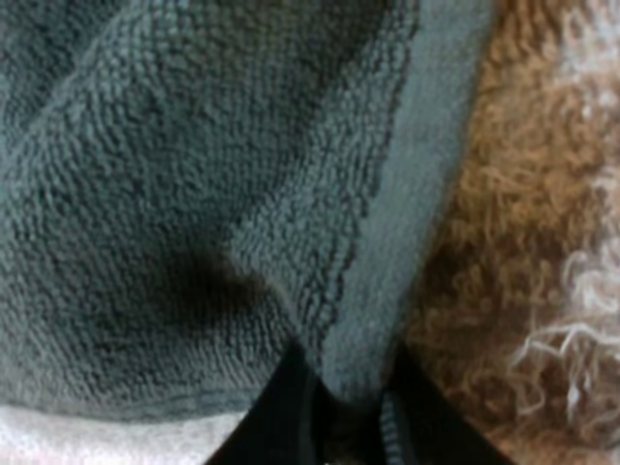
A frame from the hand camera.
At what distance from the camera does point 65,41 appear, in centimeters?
Approx. 14.3 centimeters

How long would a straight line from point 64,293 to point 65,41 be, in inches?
Approx. 2.5 inches

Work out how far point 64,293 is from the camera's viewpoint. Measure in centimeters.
Approx. 15.6 centimeters

